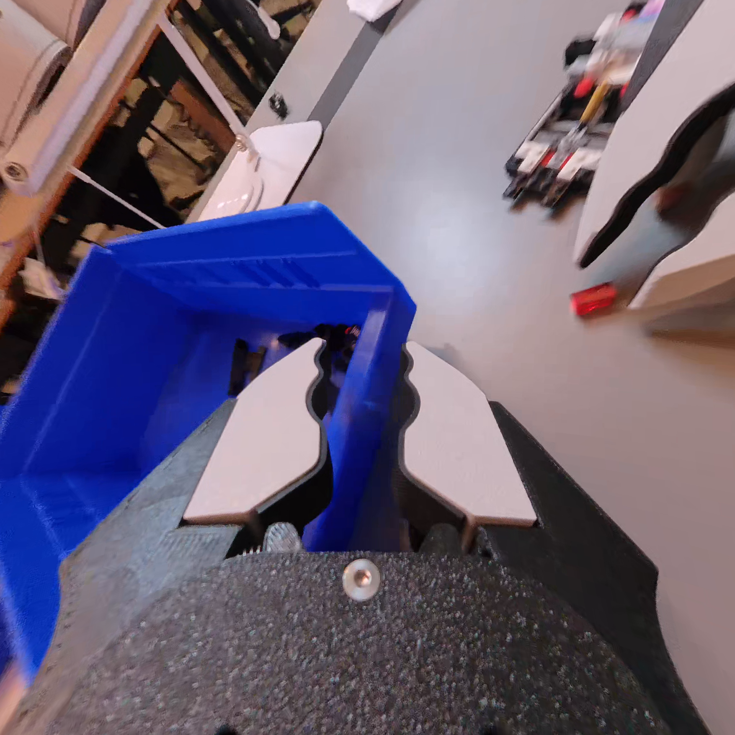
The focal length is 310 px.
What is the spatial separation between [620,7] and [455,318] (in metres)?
0.222

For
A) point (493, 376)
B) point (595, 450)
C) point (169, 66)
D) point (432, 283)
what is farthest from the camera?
point (169, 66)

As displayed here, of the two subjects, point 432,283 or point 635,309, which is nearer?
point 635,309

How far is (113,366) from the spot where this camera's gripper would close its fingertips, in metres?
0.286

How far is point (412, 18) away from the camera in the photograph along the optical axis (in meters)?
0.307

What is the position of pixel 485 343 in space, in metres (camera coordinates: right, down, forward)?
(0.067, -0.013, 0.176)

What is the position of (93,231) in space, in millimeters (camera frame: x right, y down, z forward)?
(-1910, -953, 2153)

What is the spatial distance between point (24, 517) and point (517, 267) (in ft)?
1.171

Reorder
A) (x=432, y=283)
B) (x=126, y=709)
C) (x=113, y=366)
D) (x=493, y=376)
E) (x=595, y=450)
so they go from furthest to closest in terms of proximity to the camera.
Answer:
(x=113, y=366) → (x=432, y=283) → (x=493, y=376) → (x=595, y=450) → (x=126, y=709)

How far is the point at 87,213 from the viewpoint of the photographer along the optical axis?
121.9cm

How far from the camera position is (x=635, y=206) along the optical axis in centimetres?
12.8

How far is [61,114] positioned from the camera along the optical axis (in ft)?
0.692

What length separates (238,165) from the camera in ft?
1.321

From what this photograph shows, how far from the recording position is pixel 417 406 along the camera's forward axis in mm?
91

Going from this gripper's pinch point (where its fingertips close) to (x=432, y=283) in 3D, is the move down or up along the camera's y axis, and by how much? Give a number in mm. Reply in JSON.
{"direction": "up", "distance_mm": 47}

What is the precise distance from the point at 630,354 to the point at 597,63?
0.161 meters

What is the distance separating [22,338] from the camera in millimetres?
1272

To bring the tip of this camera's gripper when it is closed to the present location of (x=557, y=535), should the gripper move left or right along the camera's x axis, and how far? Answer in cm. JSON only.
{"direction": "right", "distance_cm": 3.8}

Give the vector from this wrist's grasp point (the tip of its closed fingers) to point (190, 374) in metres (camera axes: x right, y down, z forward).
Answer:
(-0.179, 0.016, 0.172)

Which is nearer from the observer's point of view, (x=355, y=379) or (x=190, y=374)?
(x=355, y=379)

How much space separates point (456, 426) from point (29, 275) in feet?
6.181

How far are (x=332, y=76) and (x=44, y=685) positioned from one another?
1.614ft

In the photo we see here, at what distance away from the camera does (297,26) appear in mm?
2087

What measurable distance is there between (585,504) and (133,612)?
8.5 cm

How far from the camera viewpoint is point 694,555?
0.372 feet

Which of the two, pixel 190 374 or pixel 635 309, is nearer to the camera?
pixel 635 309

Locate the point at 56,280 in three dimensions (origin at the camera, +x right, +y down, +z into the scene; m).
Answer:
(-1.430, -0.400, 1.416)
